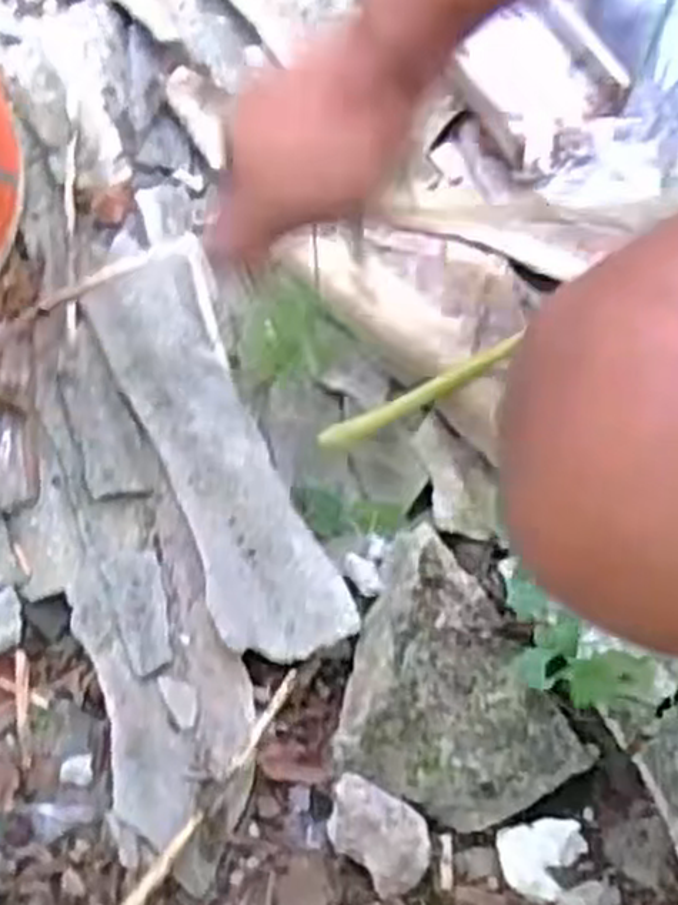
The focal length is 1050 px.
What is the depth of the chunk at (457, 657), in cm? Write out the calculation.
Endpoints: (397, 534), (566, 781)
Actual size ≈ 15.8 cm
Size in pixels = √((566 − 397)² + (781 − 534)²) = 299 px
Distance from the camera = focal length × actual size / size in pixels = 1050 × 15.8 / 299 = 55.5 cm
